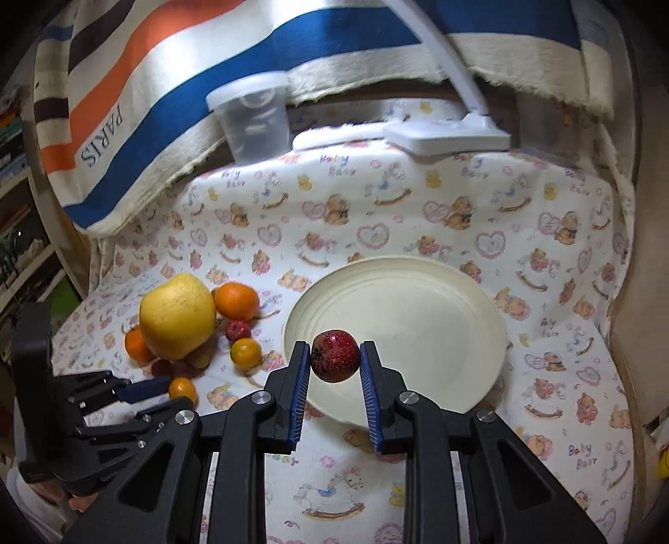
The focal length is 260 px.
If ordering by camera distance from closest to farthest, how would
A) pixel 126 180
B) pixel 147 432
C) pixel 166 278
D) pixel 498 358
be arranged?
1. pixel 147 432
2. pixel 498 358
3. pixel 126 180
4. pixel 166 278

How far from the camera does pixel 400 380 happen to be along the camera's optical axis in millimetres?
89

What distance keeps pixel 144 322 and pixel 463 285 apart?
1.020ft

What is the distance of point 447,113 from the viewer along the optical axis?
0.837 ft

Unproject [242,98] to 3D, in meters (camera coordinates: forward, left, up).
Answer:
(0.213, 0.100, 0.199)

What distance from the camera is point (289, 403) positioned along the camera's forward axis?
0.077 m

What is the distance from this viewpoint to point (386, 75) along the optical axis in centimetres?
23.8

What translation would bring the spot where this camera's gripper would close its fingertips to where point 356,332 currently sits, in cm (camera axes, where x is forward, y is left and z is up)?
(10.5, -1.9, -0.9)

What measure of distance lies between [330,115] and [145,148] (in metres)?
0.264

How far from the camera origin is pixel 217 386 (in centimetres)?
20.9

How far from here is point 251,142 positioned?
0.840 feet

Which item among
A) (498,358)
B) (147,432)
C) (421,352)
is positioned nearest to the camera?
(147,432)

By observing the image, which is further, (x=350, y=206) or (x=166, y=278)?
(x=166, y=278)

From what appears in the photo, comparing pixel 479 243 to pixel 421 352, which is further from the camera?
pixel 479 243

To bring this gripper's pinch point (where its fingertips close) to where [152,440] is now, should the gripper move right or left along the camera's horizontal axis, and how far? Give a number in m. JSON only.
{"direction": "left", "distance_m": 0.055}

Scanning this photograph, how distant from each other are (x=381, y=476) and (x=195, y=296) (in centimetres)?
21.2

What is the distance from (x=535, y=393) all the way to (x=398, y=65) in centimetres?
38.9

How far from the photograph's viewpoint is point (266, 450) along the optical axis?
0.215 ft

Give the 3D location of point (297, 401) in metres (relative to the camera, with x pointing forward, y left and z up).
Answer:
(0.079, 0.013, -0.040)

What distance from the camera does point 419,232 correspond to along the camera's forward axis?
0.257 metres

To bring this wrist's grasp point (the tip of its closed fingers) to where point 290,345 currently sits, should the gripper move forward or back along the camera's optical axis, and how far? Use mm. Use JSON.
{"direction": "forward", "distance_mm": 84}

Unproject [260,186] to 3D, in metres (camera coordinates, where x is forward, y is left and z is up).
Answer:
(0.271, 0.084, 0.109)

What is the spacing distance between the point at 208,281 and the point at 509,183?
0.402 m

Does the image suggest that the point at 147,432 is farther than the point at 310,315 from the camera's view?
No

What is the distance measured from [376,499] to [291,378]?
0.387ft

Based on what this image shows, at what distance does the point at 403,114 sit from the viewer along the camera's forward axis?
0.273m

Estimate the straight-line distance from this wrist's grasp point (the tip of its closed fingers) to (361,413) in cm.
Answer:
7.5
